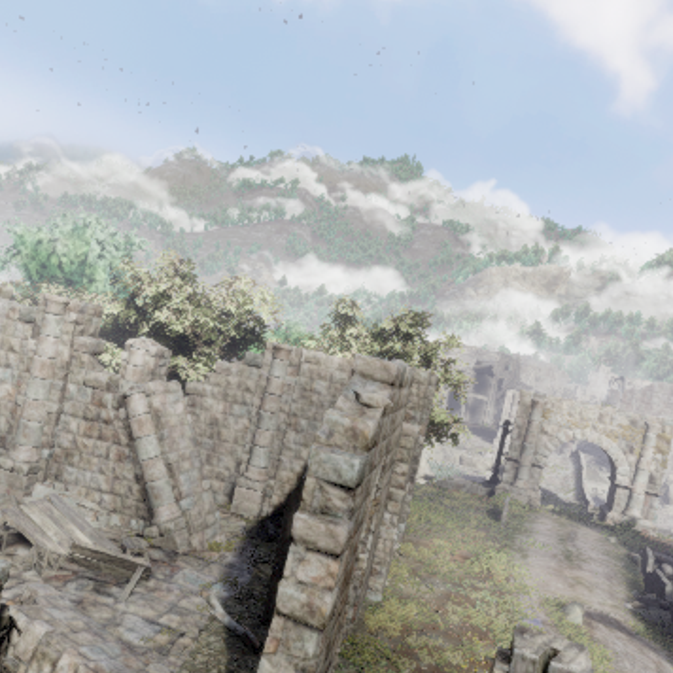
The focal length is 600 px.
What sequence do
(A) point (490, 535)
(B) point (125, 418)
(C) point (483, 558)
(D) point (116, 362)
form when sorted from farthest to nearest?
(D) point (116, 362)
(A) point (490, 535)
(C) point (483, 558)
(B) point (125, 418)

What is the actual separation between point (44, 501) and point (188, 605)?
4.63 m

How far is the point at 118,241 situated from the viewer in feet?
112

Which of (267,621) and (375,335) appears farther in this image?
(375,335)

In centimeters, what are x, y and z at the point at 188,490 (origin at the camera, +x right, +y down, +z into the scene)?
(-410, 431, 1625)

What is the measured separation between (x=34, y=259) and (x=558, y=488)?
3613 cm

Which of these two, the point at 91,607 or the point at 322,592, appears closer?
the point at 322,592

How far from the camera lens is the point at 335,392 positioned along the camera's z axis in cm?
2082

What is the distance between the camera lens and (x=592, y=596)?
60.7 feet

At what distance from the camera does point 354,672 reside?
36.3 feet

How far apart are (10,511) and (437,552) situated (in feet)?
42.8

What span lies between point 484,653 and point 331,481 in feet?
24.3

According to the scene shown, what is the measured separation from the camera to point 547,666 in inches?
89.2

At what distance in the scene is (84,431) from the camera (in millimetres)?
17026

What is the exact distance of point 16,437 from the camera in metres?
16.8

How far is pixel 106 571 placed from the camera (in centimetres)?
1320

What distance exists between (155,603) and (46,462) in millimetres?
6836

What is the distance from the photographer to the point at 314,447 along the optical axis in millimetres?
8423

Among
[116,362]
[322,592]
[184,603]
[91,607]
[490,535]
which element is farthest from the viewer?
[116,362]

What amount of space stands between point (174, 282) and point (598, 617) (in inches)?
832

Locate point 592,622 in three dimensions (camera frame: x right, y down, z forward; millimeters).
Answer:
(6994, 7913, 16285)

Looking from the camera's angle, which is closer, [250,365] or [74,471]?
[74,471]

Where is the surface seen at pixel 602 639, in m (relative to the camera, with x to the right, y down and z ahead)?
(6.75, 7.79, 15.12)
